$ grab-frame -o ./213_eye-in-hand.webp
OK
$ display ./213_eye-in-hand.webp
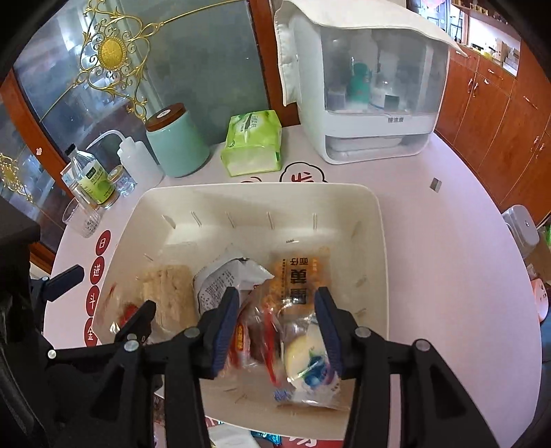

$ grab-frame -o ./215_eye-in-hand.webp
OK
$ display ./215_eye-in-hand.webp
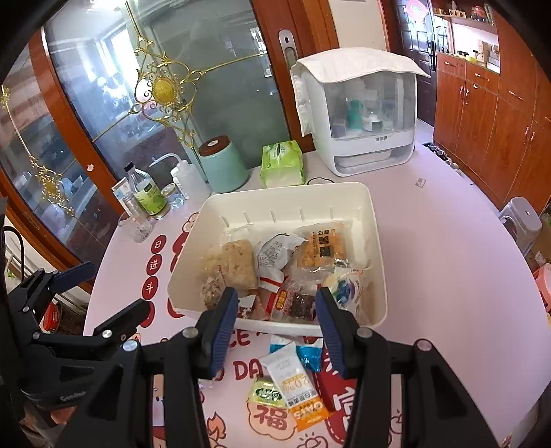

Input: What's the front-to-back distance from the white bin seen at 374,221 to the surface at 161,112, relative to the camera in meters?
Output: Roughly 0.17m
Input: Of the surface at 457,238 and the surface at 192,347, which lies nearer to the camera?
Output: The surface at 192,347
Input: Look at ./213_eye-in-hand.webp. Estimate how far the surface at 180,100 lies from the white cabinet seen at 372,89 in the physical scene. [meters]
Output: Roughly 0.39m
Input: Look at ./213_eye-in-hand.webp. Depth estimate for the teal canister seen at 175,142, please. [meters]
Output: Roughly 0.34m
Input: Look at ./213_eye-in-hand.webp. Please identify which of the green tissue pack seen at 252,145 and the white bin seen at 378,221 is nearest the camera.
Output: The white bin
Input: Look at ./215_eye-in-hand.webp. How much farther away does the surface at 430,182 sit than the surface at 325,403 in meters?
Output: Roughly 0.20m
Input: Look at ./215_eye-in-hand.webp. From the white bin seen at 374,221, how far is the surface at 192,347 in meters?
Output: Roughly 0.28m
